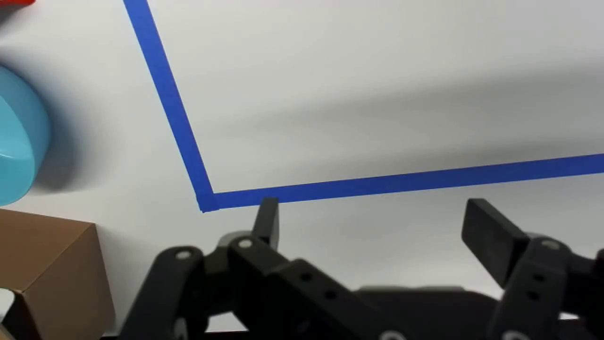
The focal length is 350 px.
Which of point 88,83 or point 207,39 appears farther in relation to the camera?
point 88,83

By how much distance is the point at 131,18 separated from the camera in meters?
0.32

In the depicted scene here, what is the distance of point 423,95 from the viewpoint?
330 millimetres

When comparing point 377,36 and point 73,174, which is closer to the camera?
point 377,36

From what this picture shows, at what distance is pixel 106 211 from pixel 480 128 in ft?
1.43

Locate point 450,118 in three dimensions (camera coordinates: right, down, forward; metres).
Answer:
(0.142, -0.051, 0.337)

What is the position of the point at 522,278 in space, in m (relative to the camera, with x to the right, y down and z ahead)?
(0.057, 0.028, 0.091)

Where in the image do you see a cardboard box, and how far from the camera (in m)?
(70, 284), 0.414 m

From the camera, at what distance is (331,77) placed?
1.081 feet

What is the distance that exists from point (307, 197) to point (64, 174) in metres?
0.29

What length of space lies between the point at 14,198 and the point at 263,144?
0.28 m

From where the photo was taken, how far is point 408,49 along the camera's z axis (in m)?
0.31

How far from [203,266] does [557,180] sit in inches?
14.82

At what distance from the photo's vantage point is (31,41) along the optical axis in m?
0.34

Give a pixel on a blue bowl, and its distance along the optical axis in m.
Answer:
[33, 118], 0.344 m

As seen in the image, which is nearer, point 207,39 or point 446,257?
point 207,39

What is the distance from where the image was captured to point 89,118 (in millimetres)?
373

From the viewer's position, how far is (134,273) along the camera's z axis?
476 millimetres

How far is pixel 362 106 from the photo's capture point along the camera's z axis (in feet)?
1.11
